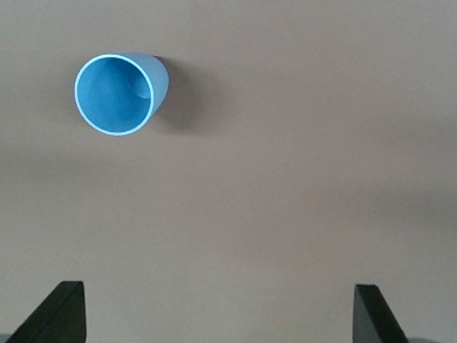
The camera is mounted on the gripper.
**lateral delta fingertips to the light-blue cup located at (120, 88)
Roughly is fine.**
Left 14 cm

**how far in front of the tool tip is the light-blue cup located at (120, 88), along the approach
Roughly is fine.**
37 cm

**Am I supposed to move up or down in my camera frame to point at the light-blue cup located at (120, 88)?**
Up

